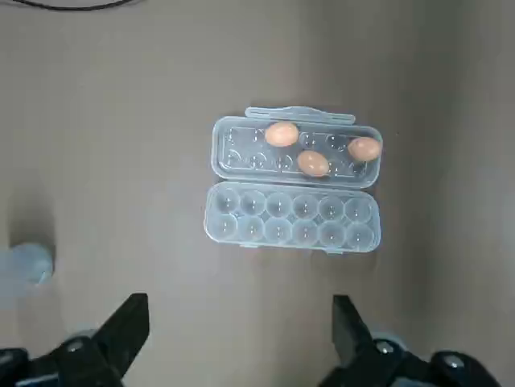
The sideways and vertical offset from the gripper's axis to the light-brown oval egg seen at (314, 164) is 3.9 inches to the right and 2.3 inches up.
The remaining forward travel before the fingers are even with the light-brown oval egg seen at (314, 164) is 15.8 inches.
